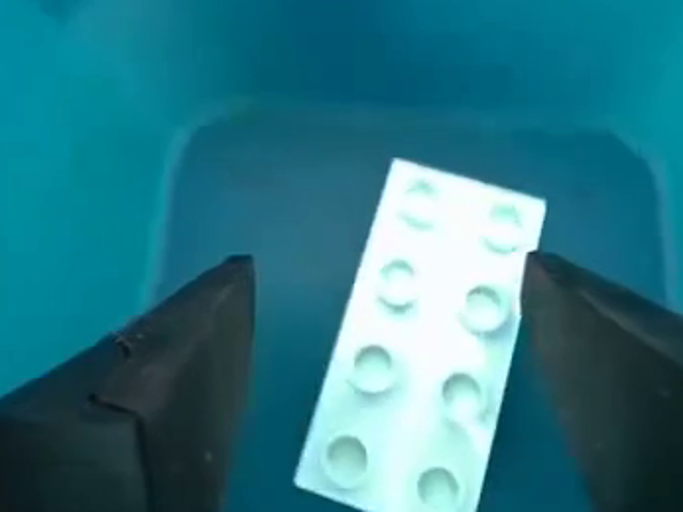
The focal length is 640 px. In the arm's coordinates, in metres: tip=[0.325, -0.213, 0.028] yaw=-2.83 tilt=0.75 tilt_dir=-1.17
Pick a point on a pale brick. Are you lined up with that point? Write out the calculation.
Pale brick: at (426, 341)
Spot straight below the gripper: (386, 294)
Error right in the image ≈ 0.007 m
Error up in the image ≈ -0.008 m
Image right, in the arm's axes = (cos(yaw), sin(yaw)) = (cos(-2.83), sin(-2.83)) = (-0.952, -0.307)
Image up, in the arm's axes = (-sin(yaw), cos(yaw)) = (0.307, -0.952)
Move = error right × image right + error up × image up = 0.007 × (-0.952, -0.307) + (-0.008) × (0.307, -0.952) = (-0.009, 0.005) m
Goal = tip + move = (0.325, -0.213) + (-0.009, 0.005) = (0.316, -0.208) m
Length of the move = √((-0.009)² + 0.005²) = 0.010 m
Lined up (within 0.02 m)? 0.010 < 0.02, so yes
